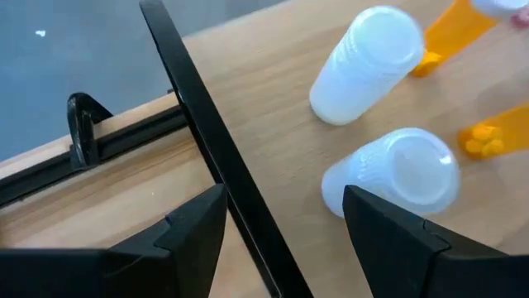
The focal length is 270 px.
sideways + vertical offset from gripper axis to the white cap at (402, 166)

right 39 mm; up 17 mm

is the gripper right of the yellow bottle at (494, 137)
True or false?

false

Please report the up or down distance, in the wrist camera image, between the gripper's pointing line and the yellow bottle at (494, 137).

up 11 mm

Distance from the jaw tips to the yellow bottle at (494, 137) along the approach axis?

48 mm

